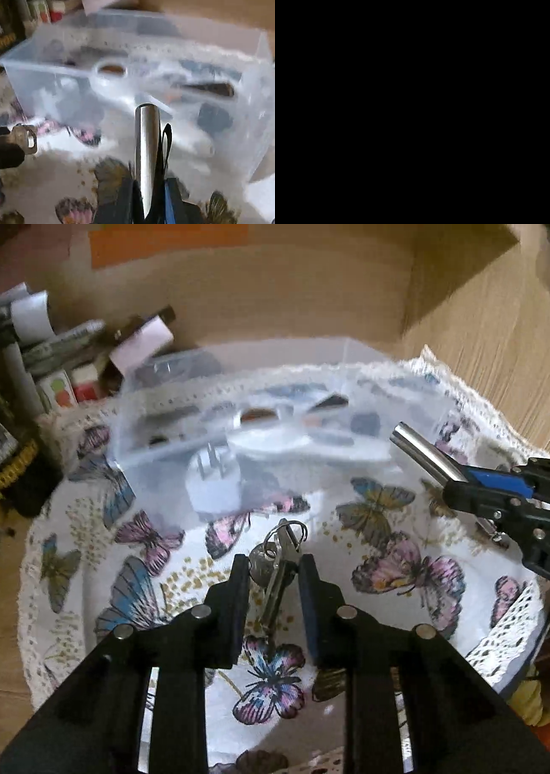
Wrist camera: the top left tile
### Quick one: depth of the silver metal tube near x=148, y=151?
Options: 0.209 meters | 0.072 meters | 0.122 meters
0.122 meters

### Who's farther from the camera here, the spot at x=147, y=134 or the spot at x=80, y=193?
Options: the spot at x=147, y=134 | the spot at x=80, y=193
the spot at x=80, y=193

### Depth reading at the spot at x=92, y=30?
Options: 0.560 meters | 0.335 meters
0.335 meters

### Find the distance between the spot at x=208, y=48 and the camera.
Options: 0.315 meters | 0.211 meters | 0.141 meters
0.315 meters

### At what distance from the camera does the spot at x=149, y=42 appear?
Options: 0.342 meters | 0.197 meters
0.342 meters

